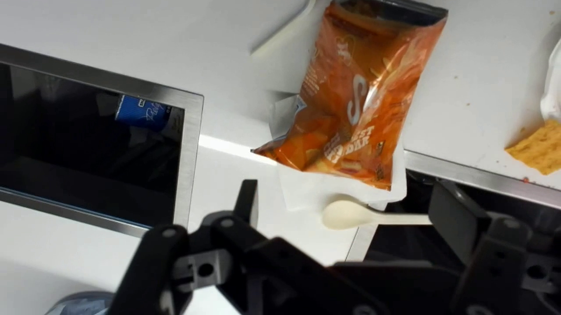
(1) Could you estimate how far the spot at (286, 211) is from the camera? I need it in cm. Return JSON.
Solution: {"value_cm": 34.3}
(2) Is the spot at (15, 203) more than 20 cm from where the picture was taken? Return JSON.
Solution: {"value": true}
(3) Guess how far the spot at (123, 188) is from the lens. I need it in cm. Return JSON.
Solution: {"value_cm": 42.0}
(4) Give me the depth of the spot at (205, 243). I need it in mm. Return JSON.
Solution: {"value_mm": 112}
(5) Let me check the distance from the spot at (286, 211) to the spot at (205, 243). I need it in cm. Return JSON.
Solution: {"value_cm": 23.5}
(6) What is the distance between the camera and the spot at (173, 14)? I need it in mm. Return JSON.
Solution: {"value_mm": 280}
